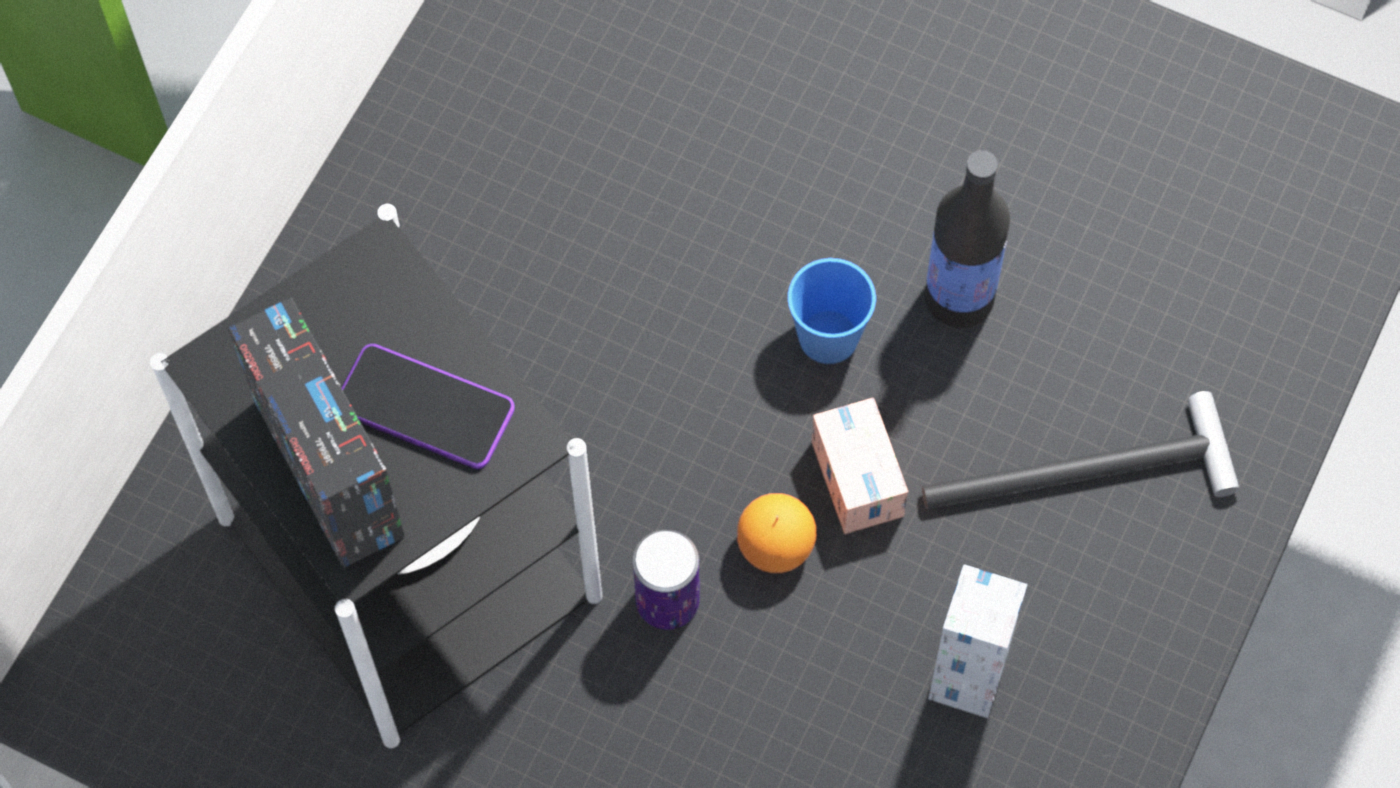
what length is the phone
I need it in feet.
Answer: 0.5 ft
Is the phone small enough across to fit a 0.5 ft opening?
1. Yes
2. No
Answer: 1
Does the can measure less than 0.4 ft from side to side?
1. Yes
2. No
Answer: 1
